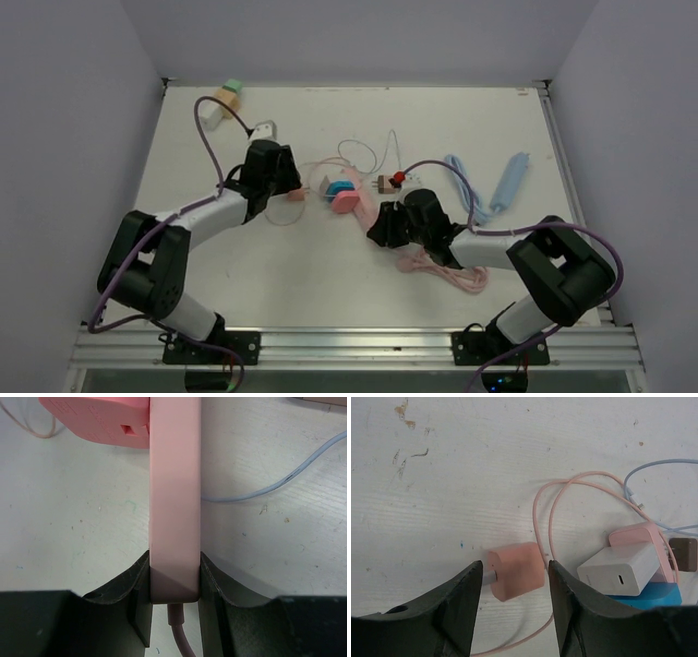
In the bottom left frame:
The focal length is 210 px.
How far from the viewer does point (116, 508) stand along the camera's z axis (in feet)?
0.628

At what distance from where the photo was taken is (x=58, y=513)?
22.9 cm

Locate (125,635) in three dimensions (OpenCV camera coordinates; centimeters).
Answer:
(-1.6, 3.3, 6.6)

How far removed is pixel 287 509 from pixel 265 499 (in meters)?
0.014

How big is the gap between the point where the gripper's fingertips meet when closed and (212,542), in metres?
0.028

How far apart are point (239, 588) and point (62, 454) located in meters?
0.227

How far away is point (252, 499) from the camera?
5.46 inches

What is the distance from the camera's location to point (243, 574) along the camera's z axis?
0.471 ft

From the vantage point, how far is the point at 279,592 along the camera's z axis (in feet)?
0.439

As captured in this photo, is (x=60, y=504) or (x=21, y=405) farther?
(x=21, y=405)

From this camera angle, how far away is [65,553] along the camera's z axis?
0.226m

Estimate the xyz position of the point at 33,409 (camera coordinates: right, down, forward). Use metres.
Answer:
(-0.167, -0.139, 0.243)

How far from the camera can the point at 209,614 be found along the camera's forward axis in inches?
3.55

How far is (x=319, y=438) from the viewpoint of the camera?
0.395ft

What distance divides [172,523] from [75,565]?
0.155 m

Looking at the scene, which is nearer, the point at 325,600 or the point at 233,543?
the point at 325,600

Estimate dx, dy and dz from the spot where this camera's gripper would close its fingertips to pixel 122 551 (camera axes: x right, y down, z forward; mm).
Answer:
(-48, 1, 41)

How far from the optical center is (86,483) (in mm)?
207

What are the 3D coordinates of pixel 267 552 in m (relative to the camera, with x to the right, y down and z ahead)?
(0.057, 0.014, 0.136)

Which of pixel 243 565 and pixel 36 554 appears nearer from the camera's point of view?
pixel 243 565

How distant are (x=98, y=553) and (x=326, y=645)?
0.200 metres

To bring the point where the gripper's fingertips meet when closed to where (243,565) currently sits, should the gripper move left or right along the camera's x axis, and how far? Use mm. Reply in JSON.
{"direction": "right", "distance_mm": 45}

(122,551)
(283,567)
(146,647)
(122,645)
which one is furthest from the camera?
(122,551)

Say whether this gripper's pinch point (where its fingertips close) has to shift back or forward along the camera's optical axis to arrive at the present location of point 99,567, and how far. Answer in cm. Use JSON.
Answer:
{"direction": "forward", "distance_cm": 5.5}

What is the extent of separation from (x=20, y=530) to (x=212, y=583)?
27.7 cm

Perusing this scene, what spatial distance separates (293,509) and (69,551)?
21.0cm

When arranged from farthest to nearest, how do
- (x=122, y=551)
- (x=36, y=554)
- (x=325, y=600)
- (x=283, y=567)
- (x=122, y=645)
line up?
(x=36, y=554) → (x=122, y=551) → (x=283, y=567) → (x=122, y=645) → (x=325, y=600)
